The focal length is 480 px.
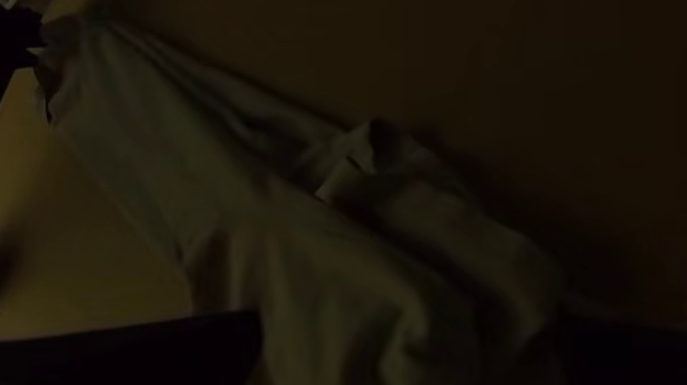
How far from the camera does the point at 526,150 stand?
23.2 centimetres

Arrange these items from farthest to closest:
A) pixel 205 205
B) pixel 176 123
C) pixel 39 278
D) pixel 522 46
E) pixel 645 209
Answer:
pixel 39 278, pixel 176 123, pixel 205 205, pixel 522 46, pixel 645 209

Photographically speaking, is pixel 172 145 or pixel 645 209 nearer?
pixel 645 209

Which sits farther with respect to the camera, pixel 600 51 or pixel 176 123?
pixel 176 123

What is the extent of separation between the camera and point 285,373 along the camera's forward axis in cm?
23.7

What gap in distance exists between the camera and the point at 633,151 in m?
0.20

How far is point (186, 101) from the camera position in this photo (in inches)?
13.57

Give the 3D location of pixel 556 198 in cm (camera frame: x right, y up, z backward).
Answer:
(10.6, -0.3, -22.0)

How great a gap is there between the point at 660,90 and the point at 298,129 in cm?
21.6

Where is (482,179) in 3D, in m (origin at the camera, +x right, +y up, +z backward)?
(0.072, 0.007, -0.240)

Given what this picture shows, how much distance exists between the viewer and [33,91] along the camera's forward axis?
0.57 meters

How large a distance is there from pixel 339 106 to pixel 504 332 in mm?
173

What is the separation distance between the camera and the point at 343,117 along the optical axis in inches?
11.48

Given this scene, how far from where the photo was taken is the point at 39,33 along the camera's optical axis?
49.2 cm

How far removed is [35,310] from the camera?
1.435 ft

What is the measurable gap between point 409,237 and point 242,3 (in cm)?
26.3

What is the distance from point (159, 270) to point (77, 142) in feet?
0.70

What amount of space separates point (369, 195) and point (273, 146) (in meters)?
0.09

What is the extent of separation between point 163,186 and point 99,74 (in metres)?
0.20

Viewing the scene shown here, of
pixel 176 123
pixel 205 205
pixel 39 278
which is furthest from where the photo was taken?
pixel 39 278

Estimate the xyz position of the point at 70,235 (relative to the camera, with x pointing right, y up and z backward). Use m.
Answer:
(-0.278, -0.041, -0.421)

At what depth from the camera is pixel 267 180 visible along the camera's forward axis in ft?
0.87

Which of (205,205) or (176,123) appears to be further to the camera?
(176,123)
